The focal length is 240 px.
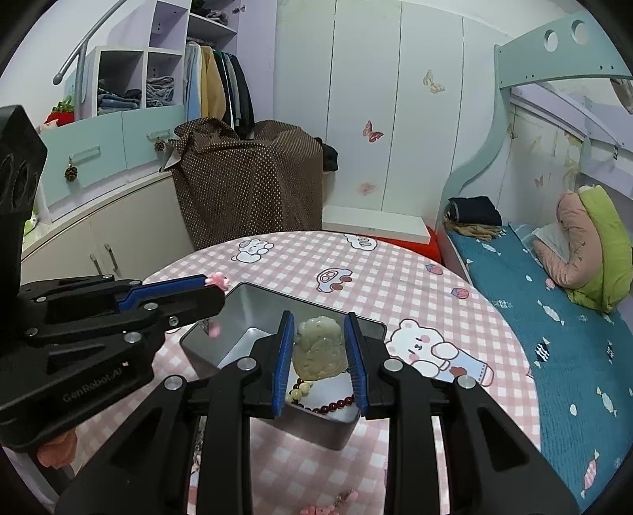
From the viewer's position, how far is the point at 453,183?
127.7 centimetres

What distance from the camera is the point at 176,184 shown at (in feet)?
2.857

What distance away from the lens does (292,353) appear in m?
0.114

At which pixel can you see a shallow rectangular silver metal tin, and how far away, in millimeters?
(253, 305), 242 millimeters

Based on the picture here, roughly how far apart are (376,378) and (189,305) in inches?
3.64

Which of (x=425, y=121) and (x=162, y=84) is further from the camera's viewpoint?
(x=425, y=121)

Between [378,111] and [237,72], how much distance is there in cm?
84.8

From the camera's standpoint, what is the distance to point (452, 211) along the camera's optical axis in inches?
47.16

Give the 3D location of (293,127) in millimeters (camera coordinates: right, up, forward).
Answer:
(-112, 636, 1074)

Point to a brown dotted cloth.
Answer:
(253,178)

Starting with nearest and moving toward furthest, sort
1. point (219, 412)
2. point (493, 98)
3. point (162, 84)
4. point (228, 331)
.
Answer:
point (219, 412)
point (228, 331)
point (162, 84)
point (493, 98)

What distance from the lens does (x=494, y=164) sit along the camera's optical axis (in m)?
1.140

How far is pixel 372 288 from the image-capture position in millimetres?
337

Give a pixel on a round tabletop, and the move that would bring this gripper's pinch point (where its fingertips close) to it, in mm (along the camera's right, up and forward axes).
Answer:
(396, 285), offset (115, -4, 214)

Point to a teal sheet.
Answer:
(554, 317)

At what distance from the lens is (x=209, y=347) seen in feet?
0.649

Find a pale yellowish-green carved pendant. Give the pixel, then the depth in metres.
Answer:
[319, 349], 0.112 metres

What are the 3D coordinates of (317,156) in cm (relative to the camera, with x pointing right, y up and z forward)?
(0.5, 46.2, 104.6)

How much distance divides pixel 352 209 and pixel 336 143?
0.428 meters

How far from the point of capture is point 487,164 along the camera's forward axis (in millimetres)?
1145

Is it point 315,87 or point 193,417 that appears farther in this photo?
point 315,87

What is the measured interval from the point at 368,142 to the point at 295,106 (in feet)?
1.629
